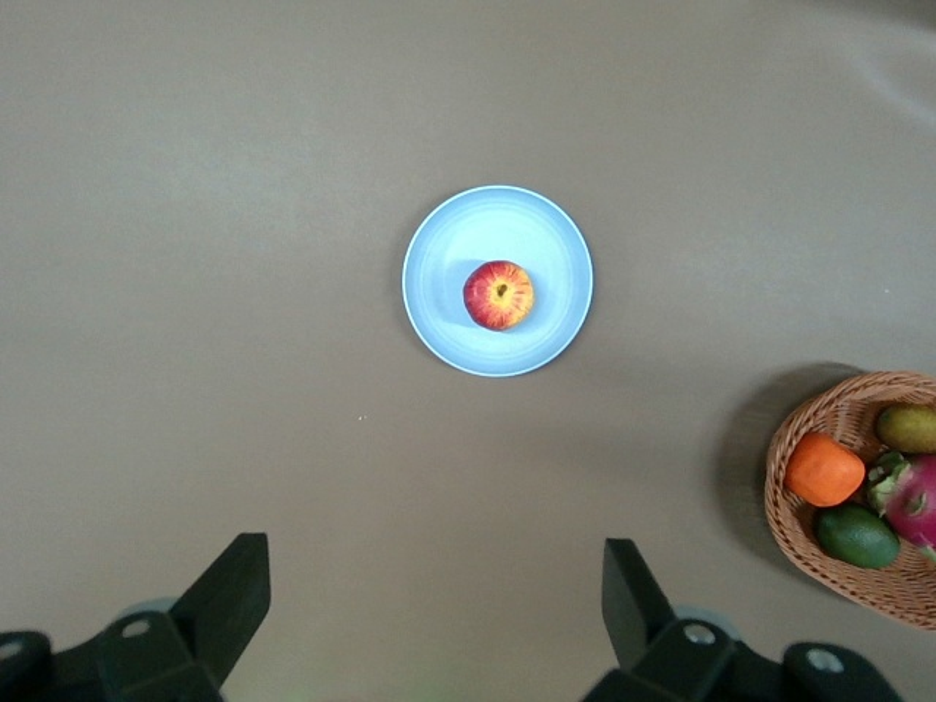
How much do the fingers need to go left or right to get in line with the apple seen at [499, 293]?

right 36mm

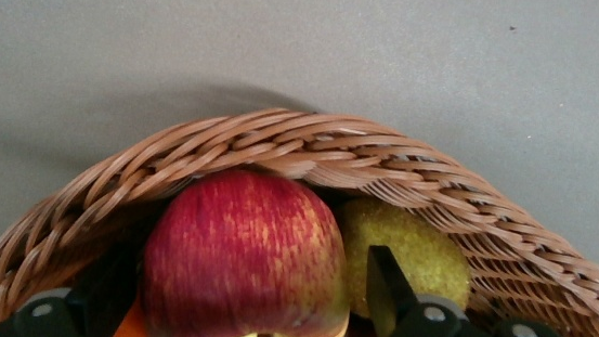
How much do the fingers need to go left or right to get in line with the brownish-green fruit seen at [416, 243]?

right 66mm

